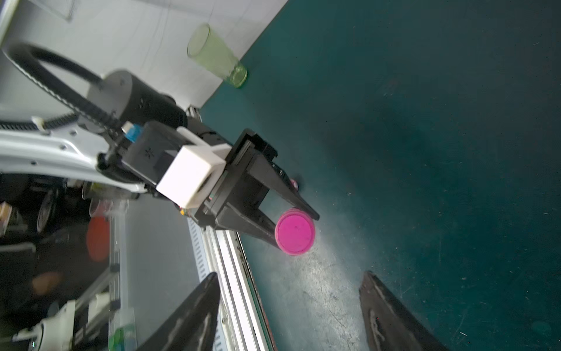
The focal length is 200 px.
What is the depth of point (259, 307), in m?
0.387
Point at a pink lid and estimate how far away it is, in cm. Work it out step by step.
Position in the image: (294, 229)
Endpoints: (285, 252), (305, 213)
Apparent size = sqrt((305 - 285)^2 + (252 - 213)^2) = 44 px
Physical size ≈ 3.3 cm
Depth = focal length * physical size / apparent size = 200 * 3.3 / 44 = 15.0 cm
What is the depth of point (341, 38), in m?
0.441
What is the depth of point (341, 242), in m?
0.333
